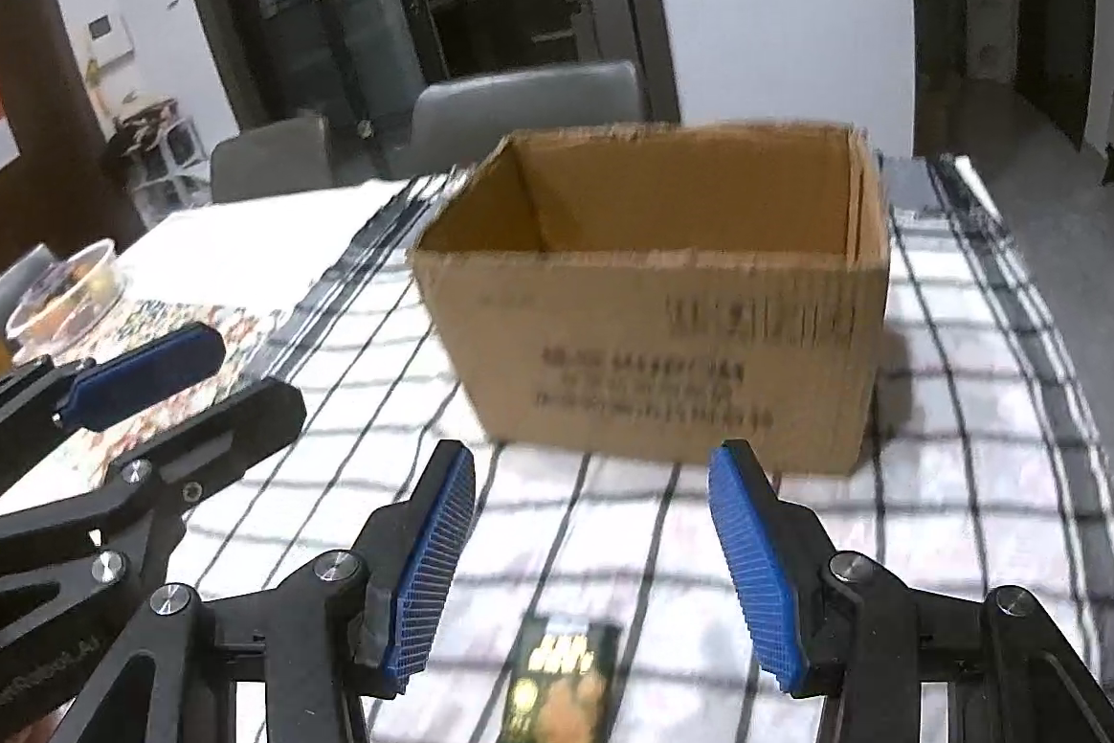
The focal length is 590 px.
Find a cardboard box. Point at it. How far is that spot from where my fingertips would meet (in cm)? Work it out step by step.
Where the fingertips would meet: pixel (596, 457), depth ~ 12.9 cm
Cardboard box: pixel (660, 344), depth ~ 27.2 cm
Forward = object depth - fingertip depth = 27.2 - 12.9 = 14.3 cm
Right of the fingertips ~ 3.1 cm
Down from the fingertips ~ -1.4 cm
Distance = sqrt(forward**2 + right**2 + down**2) = sqrt(14.3**2 + 3.1**2 + (-1.4)**2) = 14.7 cm
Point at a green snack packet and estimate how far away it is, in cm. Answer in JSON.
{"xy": [556, 702], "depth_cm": 22.3}
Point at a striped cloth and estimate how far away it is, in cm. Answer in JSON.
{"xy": [984, 497], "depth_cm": 26.3}
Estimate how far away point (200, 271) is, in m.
0.750
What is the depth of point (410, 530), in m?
0.086
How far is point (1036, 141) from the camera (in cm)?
205.7
